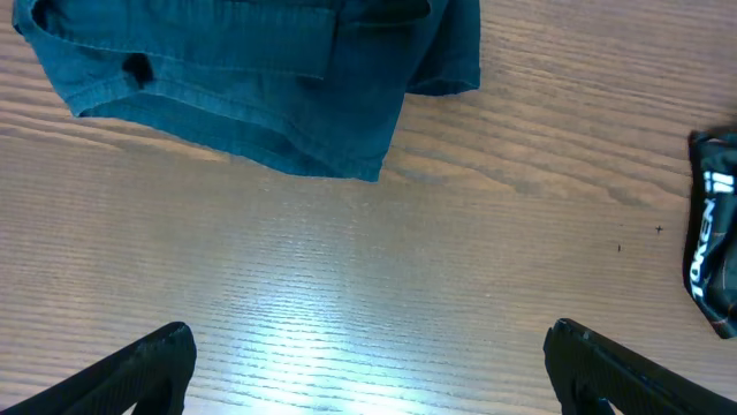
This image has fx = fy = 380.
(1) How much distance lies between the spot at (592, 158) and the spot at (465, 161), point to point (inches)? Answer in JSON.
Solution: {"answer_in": 4.2}
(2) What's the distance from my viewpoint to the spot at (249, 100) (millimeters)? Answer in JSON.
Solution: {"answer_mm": 249}
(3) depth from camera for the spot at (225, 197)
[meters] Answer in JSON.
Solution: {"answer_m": 0.278}
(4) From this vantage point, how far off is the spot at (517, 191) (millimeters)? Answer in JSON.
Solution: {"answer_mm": 297}
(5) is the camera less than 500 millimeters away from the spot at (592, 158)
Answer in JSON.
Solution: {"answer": true}
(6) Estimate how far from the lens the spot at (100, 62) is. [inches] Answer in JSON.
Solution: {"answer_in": 8.5}
